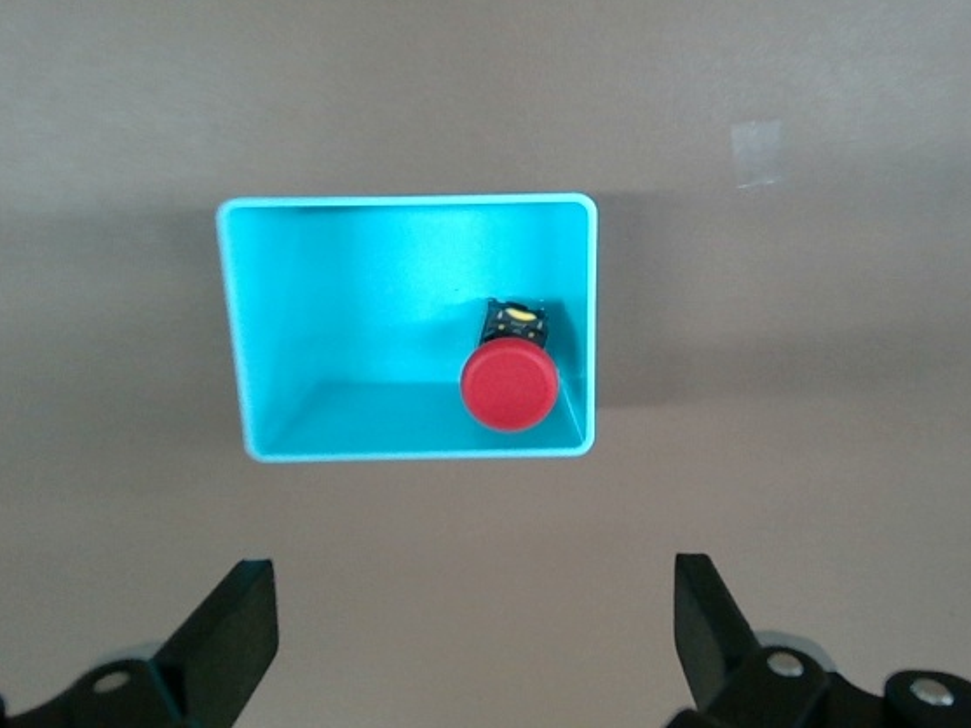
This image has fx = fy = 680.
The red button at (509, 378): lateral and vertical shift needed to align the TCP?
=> 0.6 centimeters right, 3.0 centimeters up
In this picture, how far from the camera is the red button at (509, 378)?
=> approx. 26.2 centimeters
